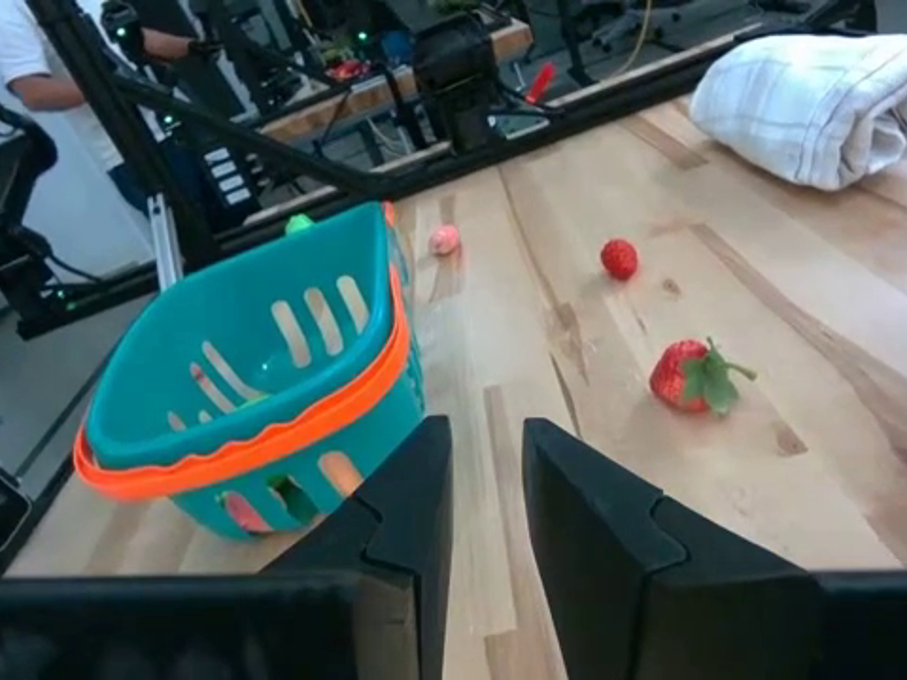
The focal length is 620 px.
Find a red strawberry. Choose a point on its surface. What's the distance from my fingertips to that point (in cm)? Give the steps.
Where the fingertips would meet: at (503, 443), depth ≈ 10.9 cm
Red strawberry: at (692, 386), depth ≈ 28.2 cm
Forward = object depth - fingertip depth = 28.2 - 10.9 = 17.3 cm
Right of the fingertips ≈ 10.4 cm
Down from the fingertips ≈ 0.3 cm
Distance = sqrt(forward^2 + right^2 + down^2) = sqrt(17.3^2 + 10.4^2 + 0.3^2) = 20.2 cm
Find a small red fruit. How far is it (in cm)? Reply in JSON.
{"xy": [620, 257], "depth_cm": 41.0}
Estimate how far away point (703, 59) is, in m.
0.71
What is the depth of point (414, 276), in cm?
54.0
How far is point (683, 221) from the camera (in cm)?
45.0
